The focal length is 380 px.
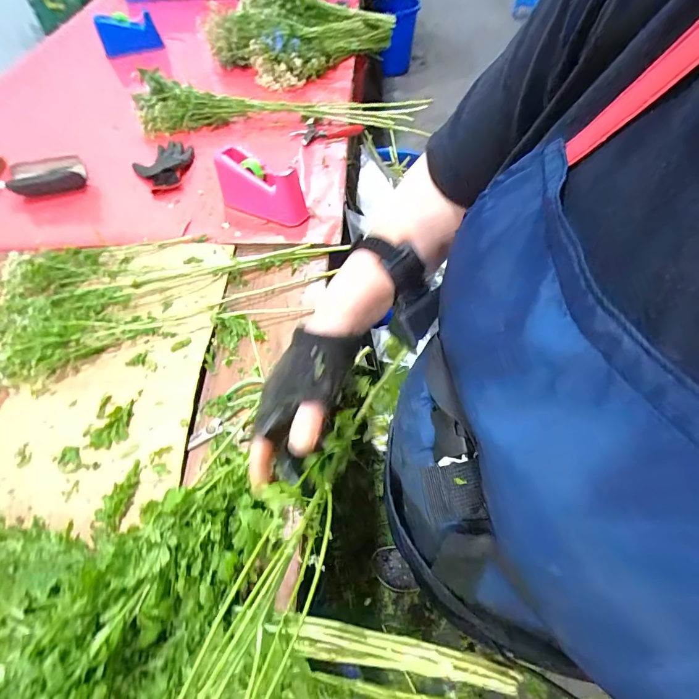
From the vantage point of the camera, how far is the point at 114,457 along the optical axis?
0.538 meters

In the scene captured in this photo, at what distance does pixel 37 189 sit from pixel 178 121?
40.8 cm

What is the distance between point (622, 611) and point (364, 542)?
1.086 metres

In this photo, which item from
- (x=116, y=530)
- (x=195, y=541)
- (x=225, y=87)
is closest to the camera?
(x=195, y=541)

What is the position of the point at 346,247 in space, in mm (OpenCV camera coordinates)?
(-7, -207, 765)

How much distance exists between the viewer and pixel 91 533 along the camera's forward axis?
47.9 centimetres

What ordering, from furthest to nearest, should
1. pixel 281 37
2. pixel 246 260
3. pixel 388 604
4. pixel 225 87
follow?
pixel 225 87 → pixel 281 37 → pixel 388 604 → pixel 246 260

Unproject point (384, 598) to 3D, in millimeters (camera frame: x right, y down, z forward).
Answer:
(98, 695, 1057)

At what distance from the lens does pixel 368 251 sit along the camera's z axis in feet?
1.125

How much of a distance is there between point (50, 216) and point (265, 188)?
570 millimetres

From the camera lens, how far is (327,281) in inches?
28.25

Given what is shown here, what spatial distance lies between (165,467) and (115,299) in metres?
0.342

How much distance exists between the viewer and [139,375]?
1.995ft

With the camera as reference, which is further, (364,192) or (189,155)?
(364,192)

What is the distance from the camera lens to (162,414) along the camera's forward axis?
0.572 m

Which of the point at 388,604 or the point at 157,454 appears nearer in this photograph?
the point at 157,454

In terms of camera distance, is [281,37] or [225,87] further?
[225,87]

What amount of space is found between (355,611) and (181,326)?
0.897 meters

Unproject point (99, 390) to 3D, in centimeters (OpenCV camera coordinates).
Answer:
(-39.9, 6.6, 60.4)

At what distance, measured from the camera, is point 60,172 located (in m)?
0.885

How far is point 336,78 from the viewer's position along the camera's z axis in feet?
4.202

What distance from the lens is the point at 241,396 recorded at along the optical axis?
587 mm

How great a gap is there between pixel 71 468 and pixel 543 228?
641 mm
